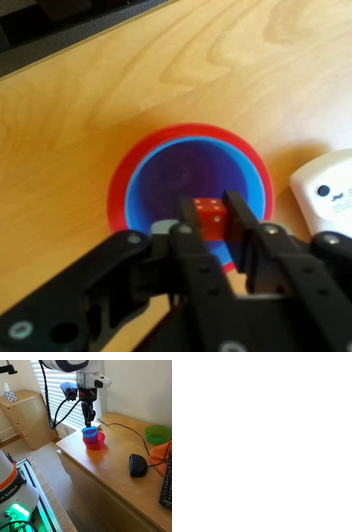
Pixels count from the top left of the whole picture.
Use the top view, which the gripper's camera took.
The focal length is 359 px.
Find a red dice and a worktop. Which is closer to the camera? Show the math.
Red dice: pixel (211, 217), depth ≈ 15.9 cm
Worktop: pixel (45, 147), depth ≈ 28.9 cm
Depths: 15.9 < 28.9
Closer: red dice
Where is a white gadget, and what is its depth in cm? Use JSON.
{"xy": [338, 198], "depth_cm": 26.5}
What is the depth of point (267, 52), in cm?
28.3
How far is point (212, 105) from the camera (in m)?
0.289
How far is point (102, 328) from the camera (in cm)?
10.5
